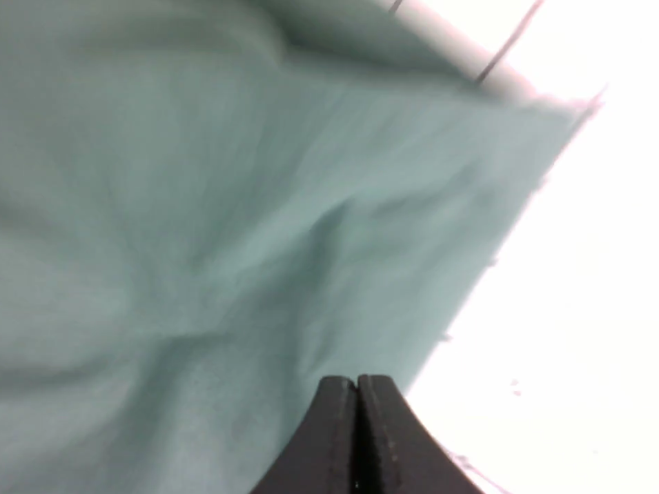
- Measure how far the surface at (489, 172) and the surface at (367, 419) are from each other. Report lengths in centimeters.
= 21.4
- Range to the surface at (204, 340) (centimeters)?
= 27.3
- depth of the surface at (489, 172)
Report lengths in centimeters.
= 28.9
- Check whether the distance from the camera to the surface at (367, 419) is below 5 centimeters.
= No.
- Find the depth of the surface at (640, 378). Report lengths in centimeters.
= 30.6
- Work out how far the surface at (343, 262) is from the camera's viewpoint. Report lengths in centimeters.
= 28.3
